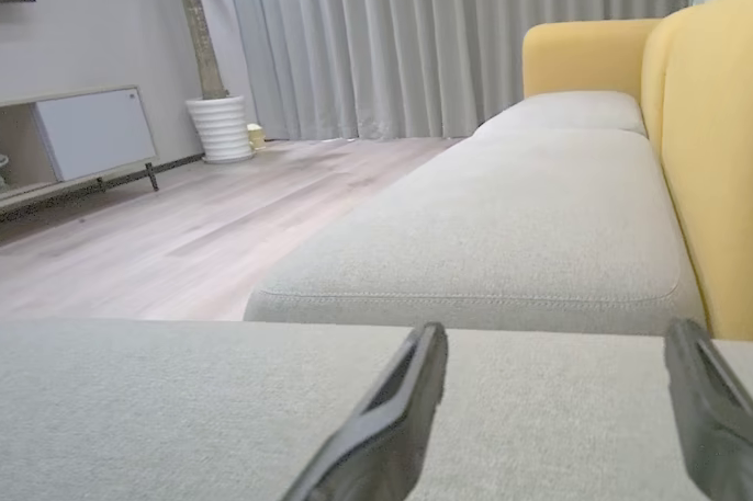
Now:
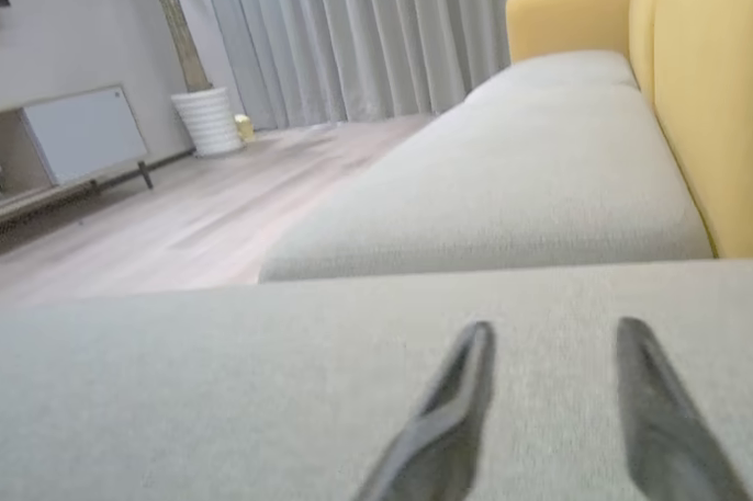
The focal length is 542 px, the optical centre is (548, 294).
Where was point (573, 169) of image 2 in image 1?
[572, 222]
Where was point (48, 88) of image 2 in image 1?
[64, 85]
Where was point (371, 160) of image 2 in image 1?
[378, 181]
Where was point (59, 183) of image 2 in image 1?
[65, 179]
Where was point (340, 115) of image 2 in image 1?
[352, 132]
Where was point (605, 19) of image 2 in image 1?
[619, 62]
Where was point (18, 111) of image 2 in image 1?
[30, 105]
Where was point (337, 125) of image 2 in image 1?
[348, 141]
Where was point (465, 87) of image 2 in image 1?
[478, 115]
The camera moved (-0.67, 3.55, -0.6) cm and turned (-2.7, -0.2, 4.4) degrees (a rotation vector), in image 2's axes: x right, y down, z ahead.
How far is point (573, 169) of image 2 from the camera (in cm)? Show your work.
Match in image 1: (572, 222)
Lens distortion: small
Corrected for the turn = (572, 222) rotated by (2.7, 0.2, -4.4) degrees = (567, 194)
Shift in y = 194 - 169 = 25 px
Pixels from centre = 194 - 294 = -100 px
Depth = (focal length * move down - pixels from centre * move ahead) / shift = (542 * 3.55 - (-100) * (-0.6)) / 25 = (1924.1 - 60) / 25 = 1864.1 / 25 = 74.6 cm
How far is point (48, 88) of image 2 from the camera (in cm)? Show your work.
Match in image 1: (64, 85)
Lens distortion: too large to triangulate
Depth ≈ 240.3 cm
